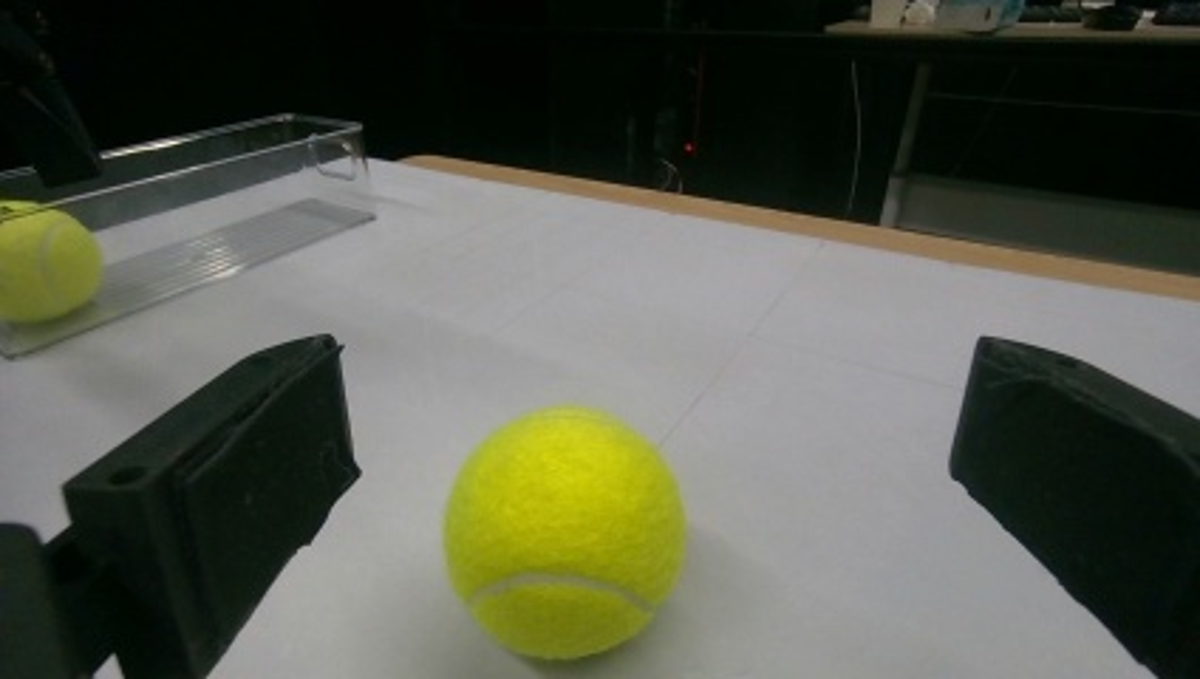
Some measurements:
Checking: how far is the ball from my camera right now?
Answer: 14.2cm
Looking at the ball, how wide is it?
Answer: 6.3cm
